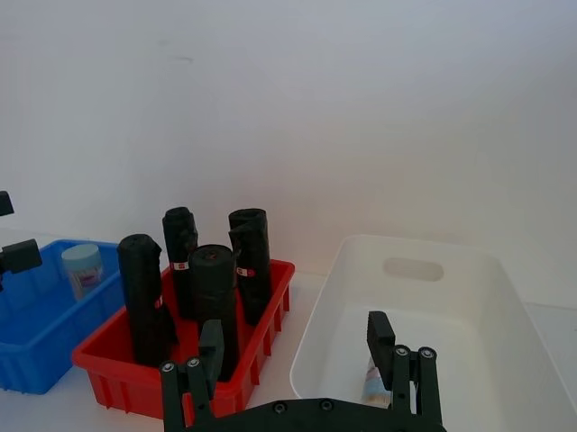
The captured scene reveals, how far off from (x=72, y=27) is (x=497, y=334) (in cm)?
75.6

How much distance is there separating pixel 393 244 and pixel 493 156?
18.0 cm

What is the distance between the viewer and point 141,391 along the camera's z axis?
0.346 m

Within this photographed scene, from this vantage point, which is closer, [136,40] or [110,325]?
[110,325]

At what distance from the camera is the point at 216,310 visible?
13.55 inches

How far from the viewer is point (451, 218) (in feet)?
1.725

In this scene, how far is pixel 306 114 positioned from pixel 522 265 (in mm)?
391

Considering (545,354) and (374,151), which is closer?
(545,354)

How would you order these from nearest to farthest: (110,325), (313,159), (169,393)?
(169,393) < (110,325) < (313,159)

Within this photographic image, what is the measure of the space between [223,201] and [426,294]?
0.361m

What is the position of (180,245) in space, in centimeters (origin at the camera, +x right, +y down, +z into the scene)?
(-13.6, 3.7, 45.4)

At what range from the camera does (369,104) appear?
0.498 meters

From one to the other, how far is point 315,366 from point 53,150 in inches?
25.35

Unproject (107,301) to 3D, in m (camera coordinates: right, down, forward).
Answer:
(-0.241, 0.114, 0.475)

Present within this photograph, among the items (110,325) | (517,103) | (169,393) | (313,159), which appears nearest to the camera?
(169,393)

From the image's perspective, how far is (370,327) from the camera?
157 millimetres

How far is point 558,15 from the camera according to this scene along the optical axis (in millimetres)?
405

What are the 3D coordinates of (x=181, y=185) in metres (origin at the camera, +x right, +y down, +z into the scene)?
(-0.188, -0.055, 0.635)

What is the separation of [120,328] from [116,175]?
0.356m

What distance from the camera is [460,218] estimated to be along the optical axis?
522 mm

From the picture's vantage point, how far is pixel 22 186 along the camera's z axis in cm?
74.0

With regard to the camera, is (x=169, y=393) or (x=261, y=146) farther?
(x=261, y=146)

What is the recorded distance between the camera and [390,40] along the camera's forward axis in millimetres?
460
